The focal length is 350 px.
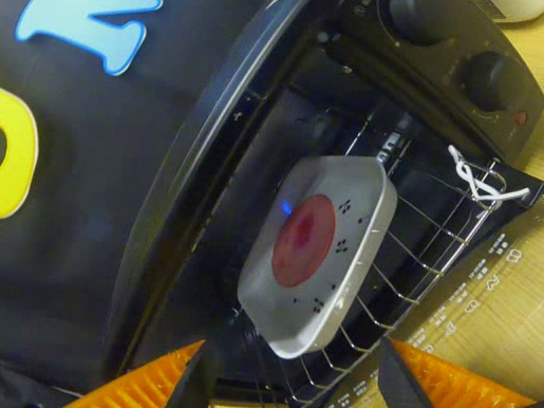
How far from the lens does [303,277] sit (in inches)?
8.01

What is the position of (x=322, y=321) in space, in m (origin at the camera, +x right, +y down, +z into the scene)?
(0.025, 0.069, 0.166)

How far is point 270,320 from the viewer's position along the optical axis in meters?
0.206

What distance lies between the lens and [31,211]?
0.617 m

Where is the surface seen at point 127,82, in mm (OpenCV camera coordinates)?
(-269, -254, 562)

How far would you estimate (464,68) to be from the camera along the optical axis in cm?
14.3

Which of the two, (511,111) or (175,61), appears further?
(175,61)

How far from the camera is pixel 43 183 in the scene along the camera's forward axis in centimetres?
60.2

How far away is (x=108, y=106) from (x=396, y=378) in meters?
0.649

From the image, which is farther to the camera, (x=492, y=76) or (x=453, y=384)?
(x=492, y=76)

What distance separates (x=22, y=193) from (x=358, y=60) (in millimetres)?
734

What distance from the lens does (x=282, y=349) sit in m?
0.177

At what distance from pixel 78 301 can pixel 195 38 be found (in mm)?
702

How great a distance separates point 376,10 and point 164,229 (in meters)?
0.141

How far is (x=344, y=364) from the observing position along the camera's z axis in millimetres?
190

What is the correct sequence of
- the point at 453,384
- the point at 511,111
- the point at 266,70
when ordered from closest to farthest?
the point at 453,384 < the point at 266,70 < the point at 511,111

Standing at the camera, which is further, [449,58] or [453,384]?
[449,58]

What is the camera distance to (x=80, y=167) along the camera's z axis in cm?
60.6

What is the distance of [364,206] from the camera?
18.2 centimetres

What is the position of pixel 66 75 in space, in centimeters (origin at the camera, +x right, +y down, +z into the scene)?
(-39.8, -28.1, 53.3)

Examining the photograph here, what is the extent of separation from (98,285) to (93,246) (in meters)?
0.114

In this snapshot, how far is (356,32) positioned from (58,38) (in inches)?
25.55

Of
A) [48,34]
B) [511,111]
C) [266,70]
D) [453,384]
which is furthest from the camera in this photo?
[48,34]
